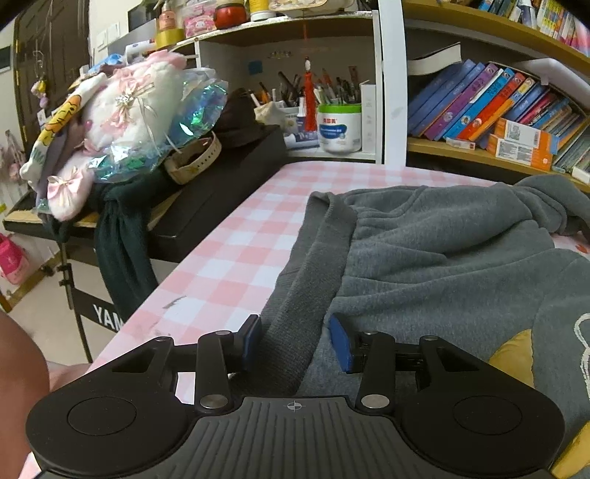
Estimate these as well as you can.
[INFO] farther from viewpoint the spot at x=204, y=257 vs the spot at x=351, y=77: The spot at x=351, y=77
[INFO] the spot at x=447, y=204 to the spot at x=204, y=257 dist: 22.4 cm
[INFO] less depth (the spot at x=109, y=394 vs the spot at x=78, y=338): The spot at x=109, y=394
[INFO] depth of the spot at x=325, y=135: 51.7 cm
